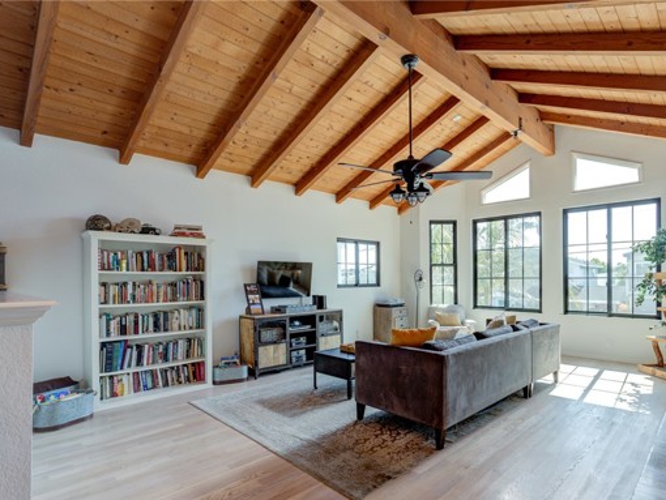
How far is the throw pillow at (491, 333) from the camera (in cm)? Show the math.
Edge pixels: (475, 336), (512, 328)
True size: about 38.6 cm
Apparent size = sqrt((512 - 475)^2 + (336 - 328)^2) = 38 px
Focal length: about 380 px
Distance = focal length * true size / apparent size = 380 * 38.6 / 38 = 386.0 cm
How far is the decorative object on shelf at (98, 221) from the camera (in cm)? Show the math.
Edge pixels: (85, 222), (112, 224)
True size: about 29.2 cm
Apparent size = sqrt((112 - 85)^2 + (224 - 222)^2) = 27 px
Distance = focal length * true size / apparent size = 380 * 29.2 / 27 = 411.0 cm
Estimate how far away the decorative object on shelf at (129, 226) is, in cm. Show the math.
Edge pixels: (114, 224), (141, 226)
True size: about 30.1 cm
Apparent size = sqrt((141 - 114)^2 + (226 - 224)^2) = 27 px
Distance = focal length * true size / apparent size = 380 * 30.1 / 27 = 423.6 cm
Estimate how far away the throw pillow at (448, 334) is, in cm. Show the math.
Edge pixels: (435, 332), (465, 330)
True size: about 31.3 cm
Apparent size = sqrt((465 - 435)^2 + (332 - 330)^2) = 30 px
Distance = focal length * true size / apparent size = 380 * 31.3 / 30 = 396.5 cm
